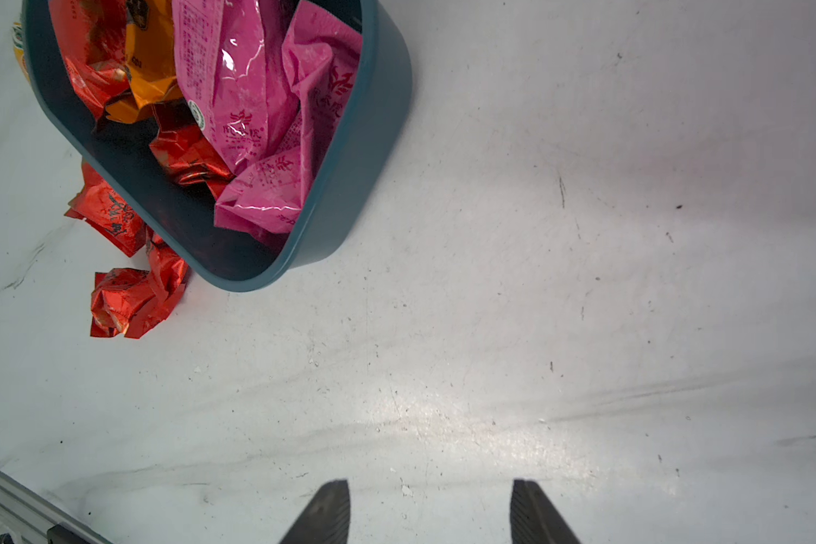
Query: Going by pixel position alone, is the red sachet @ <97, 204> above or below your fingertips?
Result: above
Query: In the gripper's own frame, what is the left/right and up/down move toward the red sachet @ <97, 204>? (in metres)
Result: left 0.247 / up 0.024
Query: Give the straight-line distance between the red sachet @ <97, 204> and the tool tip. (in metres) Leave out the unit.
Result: 0.320
